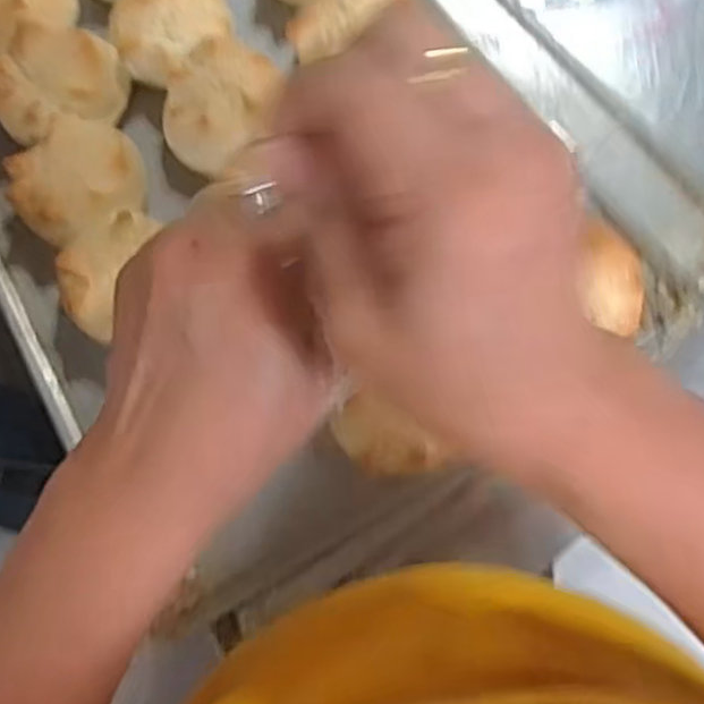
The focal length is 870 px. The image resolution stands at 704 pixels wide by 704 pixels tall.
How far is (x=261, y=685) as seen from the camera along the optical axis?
1.008 ft

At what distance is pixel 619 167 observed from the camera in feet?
1.746

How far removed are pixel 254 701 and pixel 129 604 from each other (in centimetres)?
5.6

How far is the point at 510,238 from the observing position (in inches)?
7.59

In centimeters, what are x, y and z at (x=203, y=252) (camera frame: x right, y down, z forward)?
(-4.3, -3.0, 25.1)

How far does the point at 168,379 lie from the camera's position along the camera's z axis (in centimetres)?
25.9

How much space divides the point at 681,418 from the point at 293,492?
11.49 inches

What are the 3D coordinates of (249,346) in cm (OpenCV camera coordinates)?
(-2.9, -0.3, 25.1)

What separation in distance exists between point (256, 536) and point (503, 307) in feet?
1.098

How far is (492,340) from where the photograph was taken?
19.8 centimetres

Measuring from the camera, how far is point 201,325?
9.86 inches

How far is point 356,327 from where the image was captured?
20.7cm

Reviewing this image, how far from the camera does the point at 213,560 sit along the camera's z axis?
19.44 inches

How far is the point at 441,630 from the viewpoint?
313mm

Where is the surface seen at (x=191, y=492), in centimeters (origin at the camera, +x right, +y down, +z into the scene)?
(-4.8, 3.9, 26.7)
